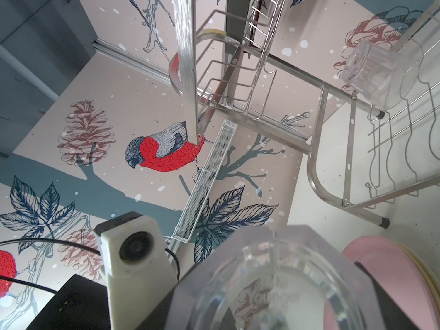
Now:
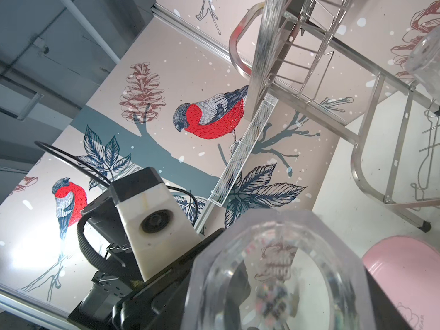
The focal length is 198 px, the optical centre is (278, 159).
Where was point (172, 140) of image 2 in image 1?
[126, 178]
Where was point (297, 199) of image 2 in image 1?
[270, 219]
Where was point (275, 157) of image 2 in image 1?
[243, 180]
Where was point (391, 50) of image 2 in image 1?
[334, 66]
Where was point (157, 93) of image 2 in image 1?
[104, 130]
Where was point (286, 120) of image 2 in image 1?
[250, 141]
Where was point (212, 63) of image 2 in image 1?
[166, 94]
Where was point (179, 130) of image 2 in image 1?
[133, 166]
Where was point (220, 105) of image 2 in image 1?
[178, 135]
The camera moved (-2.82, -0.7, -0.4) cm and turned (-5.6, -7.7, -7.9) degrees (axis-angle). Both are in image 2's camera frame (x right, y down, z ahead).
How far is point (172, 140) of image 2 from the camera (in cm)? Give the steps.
In image 1: (126, 178)
Lens distortion: small
With the camera's turn undone = (126, 178) rotated by (5.6, 7.7, 7.9) degrees = (165, 140)
Shift in x = 165 - 172 = -7 px, too small to triangulate
Depth ≈ 78.1 cm
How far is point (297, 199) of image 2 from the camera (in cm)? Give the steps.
In image 1: (270, 219)
Lens distortion: small
With the camera's turn undone = (270, 219) rotated by (5.6, 7.7, 7.9) degrees = (290, 199)
Shift in x = 290 - 297 = -7 px, too small to triangulate
Depth ≈ 84.5 cm
